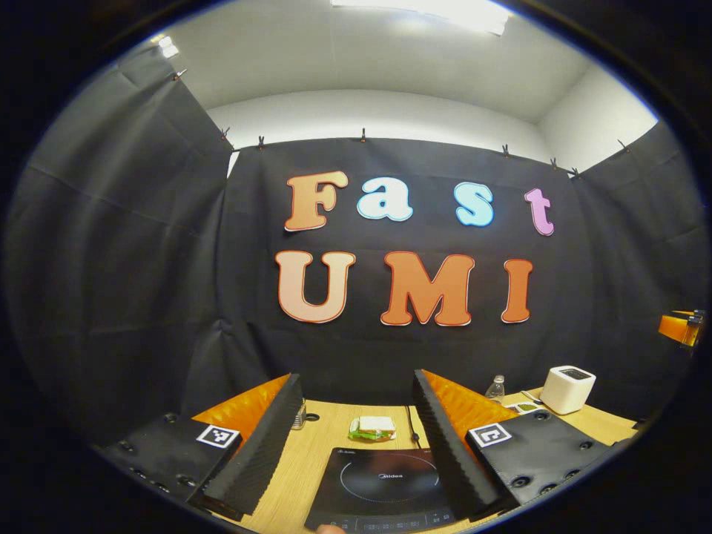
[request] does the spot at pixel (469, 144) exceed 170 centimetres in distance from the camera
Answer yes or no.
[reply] No.
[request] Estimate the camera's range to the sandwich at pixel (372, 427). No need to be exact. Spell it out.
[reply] Fifty-three centimetres.
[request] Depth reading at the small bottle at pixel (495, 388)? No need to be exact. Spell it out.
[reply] Fifty-two centimetres.
